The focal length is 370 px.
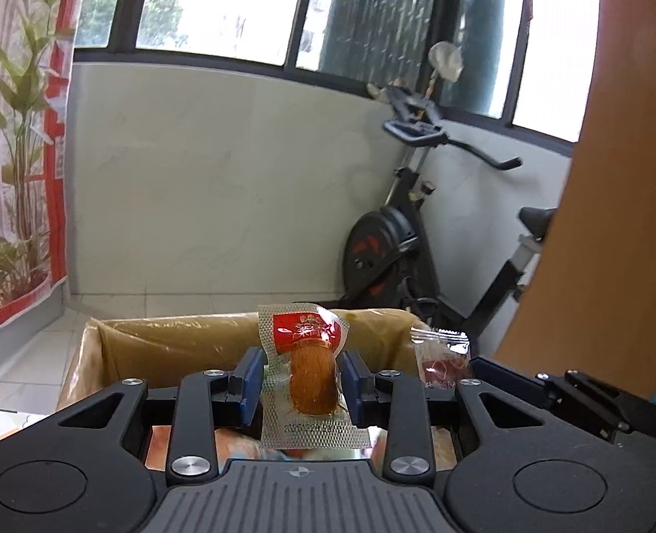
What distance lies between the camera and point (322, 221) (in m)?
1.742

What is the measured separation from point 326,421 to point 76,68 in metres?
1.519

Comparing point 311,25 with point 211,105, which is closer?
point 211,105

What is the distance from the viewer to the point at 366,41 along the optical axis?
1605 millimetres

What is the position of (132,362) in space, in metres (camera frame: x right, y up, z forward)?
(-0.151, -0.076, 0.255)

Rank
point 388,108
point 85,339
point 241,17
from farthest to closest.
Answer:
point 388,108 > point 241,17 > point 85,339

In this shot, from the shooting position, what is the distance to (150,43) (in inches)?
47.98

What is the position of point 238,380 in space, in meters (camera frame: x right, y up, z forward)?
(-0.026, -0.033, 0.103)

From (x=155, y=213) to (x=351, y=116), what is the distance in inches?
37.27

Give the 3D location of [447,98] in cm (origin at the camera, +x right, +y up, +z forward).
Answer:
(63.4, 86.6, 172.5)

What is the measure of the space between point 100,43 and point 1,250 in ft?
3.127

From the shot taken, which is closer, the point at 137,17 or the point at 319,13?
the point at 137,17

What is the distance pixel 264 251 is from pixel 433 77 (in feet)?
3.983

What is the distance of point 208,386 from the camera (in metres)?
0.091

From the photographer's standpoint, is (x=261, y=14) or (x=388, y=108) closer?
(x=261, y=14)

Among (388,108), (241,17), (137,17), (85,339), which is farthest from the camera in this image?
(388,108)

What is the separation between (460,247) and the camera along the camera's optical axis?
148.1 cm

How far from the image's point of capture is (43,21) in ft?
2.138

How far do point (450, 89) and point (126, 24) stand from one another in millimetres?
1570

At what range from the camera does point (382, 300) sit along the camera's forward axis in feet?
4.846

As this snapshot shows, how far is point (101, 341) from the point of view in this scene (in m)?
0.241

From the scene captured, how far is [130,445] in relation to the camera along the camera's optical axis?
0.216 ft

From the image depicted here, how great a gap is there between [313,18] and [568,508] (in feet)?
6.074
